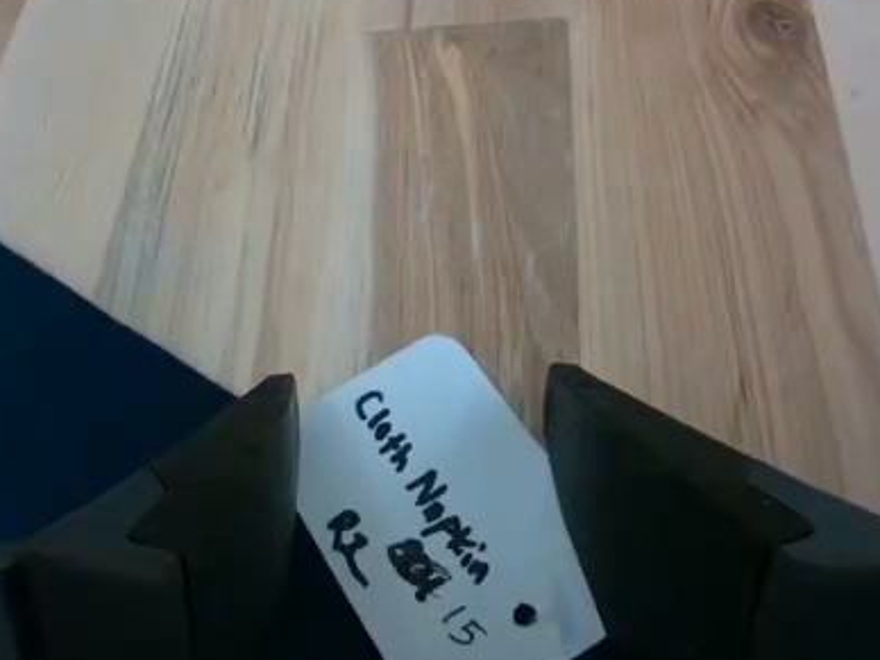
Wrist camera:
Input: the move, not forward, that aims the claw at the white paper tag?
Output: 0.1 cm right and 0.9 cm down
